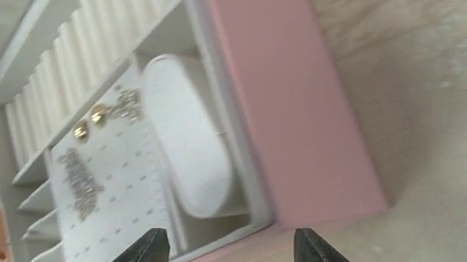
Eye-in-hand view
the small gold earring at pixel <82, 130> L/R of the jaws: left
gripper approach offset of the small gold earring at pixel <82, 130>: 10 centimeters
